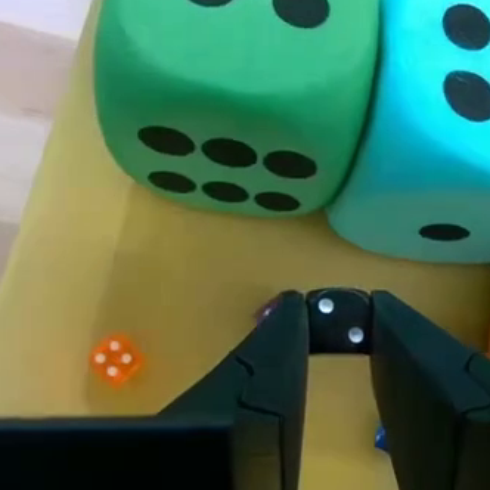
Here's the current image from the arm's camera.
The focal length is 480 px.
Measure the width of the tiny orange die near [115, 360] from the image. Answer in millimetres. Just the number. 16
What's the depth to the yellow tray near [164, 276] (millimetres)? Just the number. 187
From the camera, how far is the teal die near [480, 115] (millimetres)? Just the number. 138
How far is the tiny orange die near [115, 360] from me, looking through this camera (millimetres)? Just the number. 164
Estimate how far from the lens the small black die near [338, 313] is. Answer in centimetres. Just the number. 10.2
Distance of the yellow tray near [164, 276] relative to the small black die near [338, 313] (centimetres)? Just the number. 10.5
